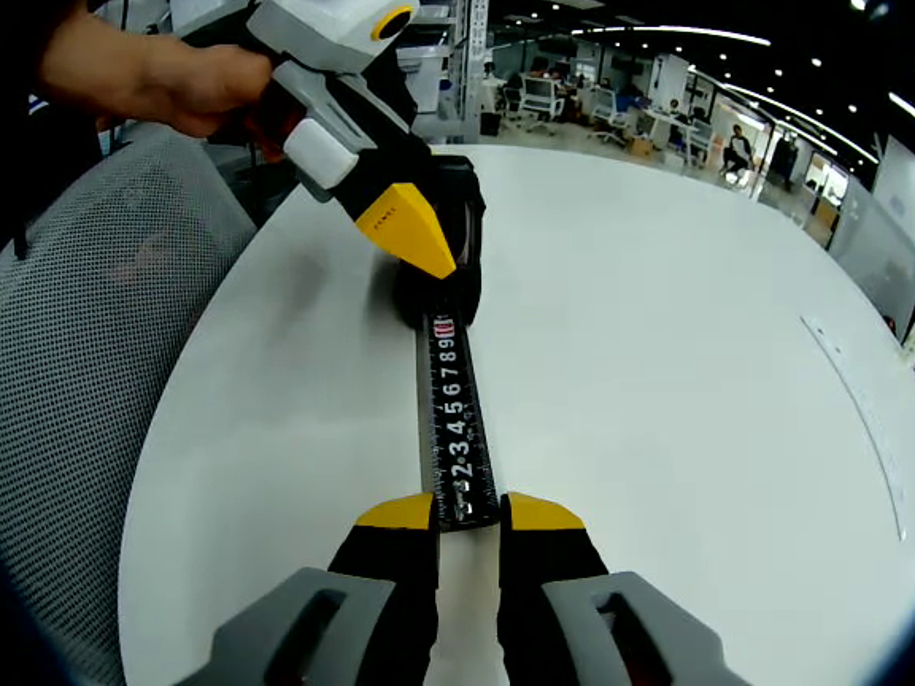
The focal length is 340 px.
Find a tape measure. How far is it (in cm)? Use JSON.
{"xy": [461, 464], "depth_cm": 12.3}
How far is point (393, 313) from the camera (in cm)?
20.3
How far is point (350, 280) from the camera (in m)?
0.23
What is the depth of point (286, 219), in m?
0.30
